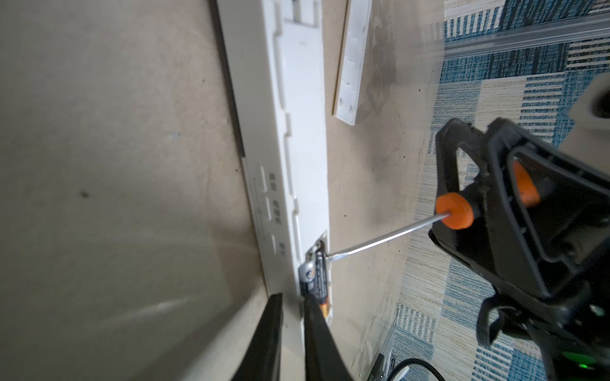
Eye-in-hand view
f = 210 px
If a fog effect that thickens with distance were added to this image, which of the orange screwdriver at (454,211) or the slim remote at (297,132) would stay more clearly visible?

the slim remote

If the orange screwdriver at (454,211) started tipping sideways toward the slim remote at (297,132), which side of the orange screwdriver at (454,211), right or left as the camera sees it, would need a brace?

left

In this frame rotated by 180 degrees, is the orange screwdriver at (454,211) to the right or left of the slim remote at (297,132)?

left

